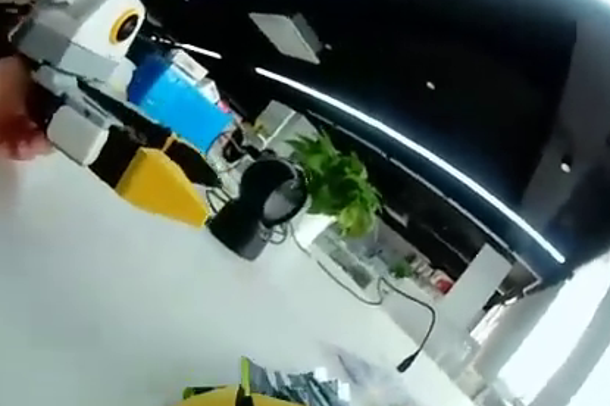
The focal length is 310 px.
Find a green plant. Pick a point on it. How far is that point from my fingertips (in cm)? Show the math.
Where the fingertips would meet: pixel (286, 368), depth ~ 12.8 cm
Green plant: pixel (340, 190), depth ~ 83.2 cm
Forward = object depth - fingertip depth = 83.2 - 12.8 = 70.4 cm
Right of the fingertips ~ 20.7 cm
Down from the fingertips ~ -19.4 cm
Distance = sqrt(forward**2 + right**2 + down**2) = sqrt(70.4**2 + 20.7**2 + (-19.4)**2) = 75.9 cm
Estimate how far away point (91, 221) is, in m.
0.212
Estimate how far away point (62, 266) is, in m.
0.149
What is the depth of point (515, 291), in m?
4.243
